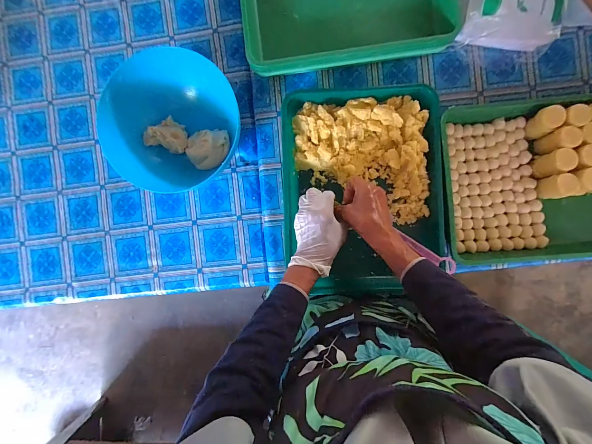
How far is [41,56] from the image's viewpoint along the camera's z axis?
0.58 meters

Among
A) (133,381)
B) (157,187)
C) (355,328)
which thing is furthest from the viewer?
(133,381)

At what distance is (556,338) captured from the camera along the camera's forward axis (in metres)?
1.16

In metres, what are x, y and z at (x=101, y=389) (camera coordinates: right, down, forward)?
(-0.913, 0.784, 1.283)

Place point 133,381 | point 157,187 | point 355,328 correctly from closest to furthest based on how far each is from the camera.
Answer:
point 355,328 < point 157,187 < point 133,381

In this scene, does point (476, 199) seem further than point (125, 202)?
No

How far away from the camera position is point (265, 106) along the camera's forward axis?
20.80 inches

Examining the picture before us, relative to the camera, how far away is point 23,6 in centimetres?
57.9

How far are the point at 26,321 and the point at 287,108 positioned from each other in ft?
5.26

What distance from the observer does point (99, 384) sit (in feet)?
4.18

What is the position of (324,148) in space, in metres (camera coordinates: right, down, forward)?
(0.051, -0.132, 0.487)

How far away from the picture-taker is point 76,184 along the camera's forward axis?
581mm

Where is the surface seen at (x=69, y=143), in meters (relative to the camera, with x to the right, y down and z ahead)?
(-0.480, -0.166, 0.578)

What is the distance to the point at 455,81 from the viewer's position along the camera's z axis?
50.6 cm

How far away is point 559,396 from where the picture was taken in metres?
0.22

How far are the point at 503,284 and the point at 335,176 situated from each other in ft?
3.69

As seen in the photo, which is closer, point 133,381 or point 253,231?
point 253,231

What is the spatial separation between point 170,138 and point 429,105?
0.48m

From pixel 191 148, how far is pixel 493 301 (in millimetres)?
1348

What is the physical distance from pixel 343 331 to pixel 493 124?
0.45 metres

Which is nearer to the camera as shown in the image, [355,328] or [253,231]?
[355,328]

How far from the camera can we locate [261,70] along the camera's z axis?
1.533 ft

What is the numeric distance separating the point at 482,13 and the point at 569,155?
27.4 cm
